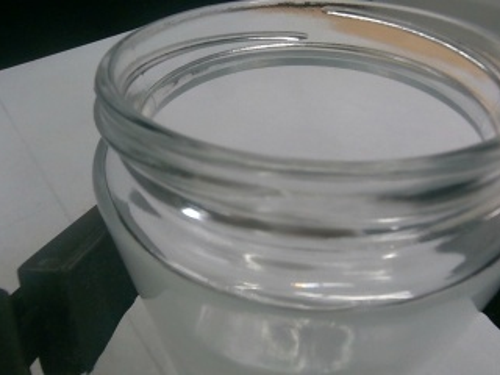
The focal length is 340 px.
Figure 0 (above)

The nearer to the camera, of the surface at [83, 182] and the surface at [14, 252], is the surface at [14, 252].
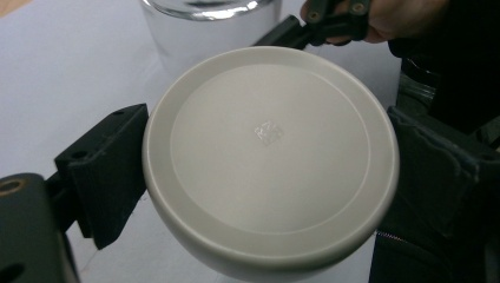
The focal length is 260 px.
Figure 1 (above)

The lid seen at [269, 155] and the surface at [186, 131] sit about 2.7 cm from each other.
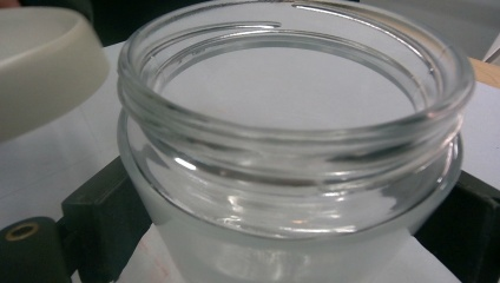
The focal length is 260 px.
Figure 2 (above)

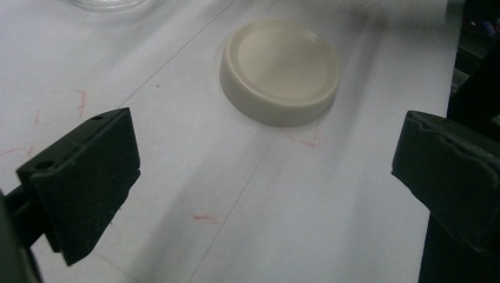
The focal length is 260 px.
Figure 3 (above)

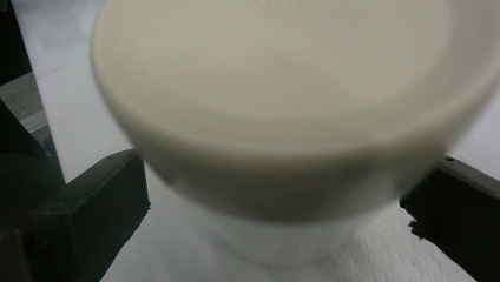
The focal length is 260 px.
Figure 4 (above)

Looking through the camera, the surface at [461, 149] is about 14.7 cm away.
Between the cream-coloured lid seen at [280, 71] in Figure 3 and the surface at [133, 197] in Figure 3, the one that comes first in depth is the surface at [133, 197] in Figure 3.
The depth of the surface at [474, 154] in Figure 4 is 14.5 cm.
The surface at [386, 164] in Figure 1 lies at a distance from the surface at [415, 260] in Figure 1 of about 18.8 cm.
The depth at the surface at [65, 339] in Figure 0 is 6.3 cm.
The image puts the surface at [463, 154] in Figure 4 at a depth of 14.6 cm.
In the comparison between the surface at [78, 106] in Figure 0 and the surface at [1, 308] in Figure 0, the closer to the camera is the surface at [1, 308] in Figure 0.
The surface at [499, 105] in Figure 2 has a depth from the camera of 28.1 cm.
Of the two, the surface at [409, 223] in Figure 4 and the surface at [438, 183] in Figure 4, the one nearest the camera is the surface at [438, 183] in Figure 4.
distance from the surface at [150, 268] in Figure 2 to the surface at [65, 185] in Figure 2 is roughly 13.7 cm
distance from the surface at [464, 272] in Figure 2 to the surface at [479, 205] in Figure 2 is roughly 1.9 cm
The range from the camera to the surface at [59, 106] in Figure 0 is 32.7 cm.
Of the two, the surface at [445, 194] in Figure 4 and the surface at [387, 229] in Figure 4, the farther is the surface at [387, 229] in Figure 4.
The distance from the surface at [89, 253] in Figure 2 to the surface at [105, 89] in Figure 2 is 34.2 cm.
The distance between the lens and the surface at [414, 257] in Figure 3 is 14.8 cm.
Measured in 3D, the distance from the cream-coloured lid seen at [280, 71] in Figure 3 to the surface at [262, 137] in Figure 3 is 4.5 cm.
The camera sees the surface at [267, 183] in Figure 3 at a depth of 15.3 cm.
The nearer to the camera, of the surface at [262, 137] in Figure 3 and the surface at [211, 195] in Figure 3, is the surface at [211, 195] in Figure 3.
